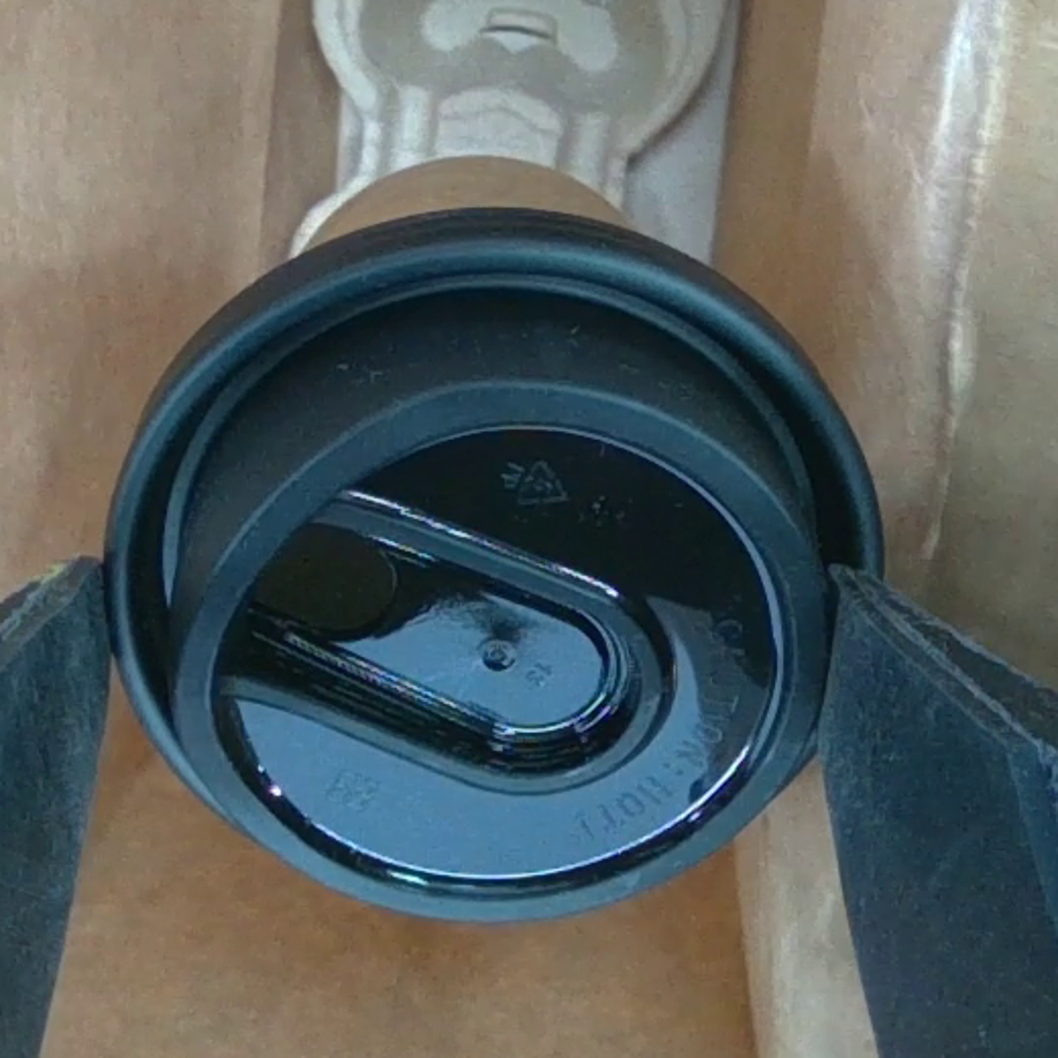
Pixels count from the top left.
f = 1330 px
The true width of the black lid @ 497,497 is 7.5 centimeters.
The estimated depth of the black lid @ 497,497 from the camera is 12.9 centimeters.
